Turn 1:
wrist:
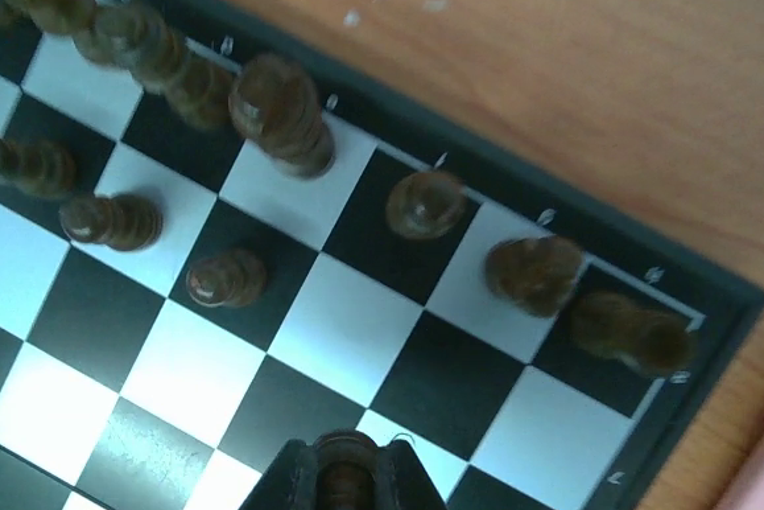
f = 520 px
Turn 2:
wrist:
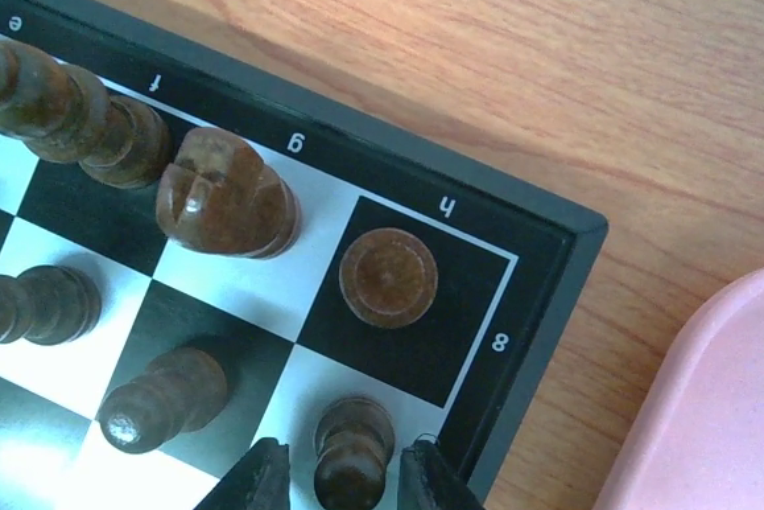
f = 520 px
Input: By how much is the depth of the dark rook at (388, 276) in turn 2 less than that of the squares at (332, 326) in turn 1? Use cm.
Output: 7.0
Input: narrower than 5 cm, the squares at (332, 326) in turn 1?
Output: yes
